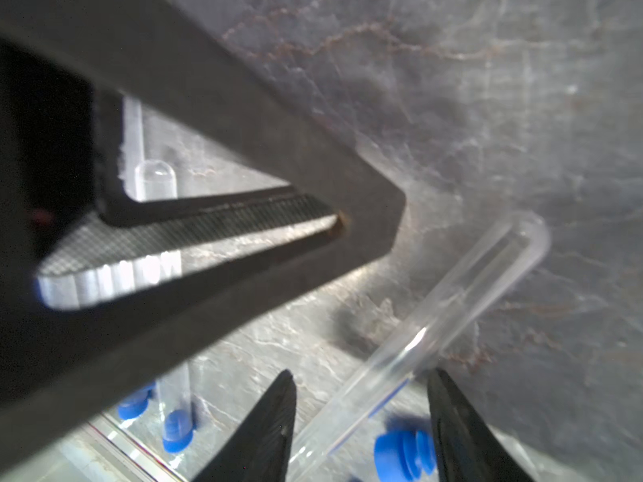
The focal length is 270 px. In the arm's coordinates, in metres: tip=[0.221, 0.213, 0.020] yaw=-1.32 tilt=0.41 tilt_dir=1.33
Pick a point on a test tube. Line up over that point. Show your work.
Test tube: pixel (512, 248)
Spot straight below the gripper: (372, 364)
Error right in the image ≈ 0.041 m
Error up in the image ≈ 0.050 m
Image right, in the arm's axes = (cos(yaw), sin(yaw)) = (cos(-1.32), sin(-1.32)) = (0.248, -0.969)
Image up, in the arm's axes = (-sin(yaw), cos(yaw)) = (0.969, 0.248)
Move = error right × image right + error up × image up = 0.041 × (0.248, -0.969) + 0.050 × (0.969, 0.248) = (0.059, -0.027) m
Goal = tip + move = (0.221, 0.213) + (0.059, -0.027) = (0.280, 0.186) m
Length of the move = √(0.059² + (-0.027)²) = 0.065 m
Lined up before the move (within 0.02 m)? 0.065 ≥ 0.02, so no
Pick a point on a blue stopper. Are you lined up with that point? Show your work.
Blue stopper: pixel (177, 429)
Spot straight below the gripper: (372, 364)
Error right in the image ≈ -0.117 m
Error up in the image ≈ -0.072 m
Image right, in the arm's axes = (cos(yaw), sin(yaw)) = (cos(-1.32), sin(-1.32)) = (0.248, -0.969)
Image up, in the arm's axes = (-sin(yaw), cos(yaw)) = (0.969, 0.248)
Move = error right × image right + error up × image up = -0.117 × (0.248, -0.969) + (-0.072) × (0.969, 0.248) = (-0.099, 0.096) m
Goal = tip + move = (0.221, 0.213) + (-0.099, 0.096) = (0.122, 0.309) m
Length of the move = √((-0.099)² + 0.096²) = 0.138 m
Lined up (within 0.02 m)? 0.138 ≥ 0.02, so no
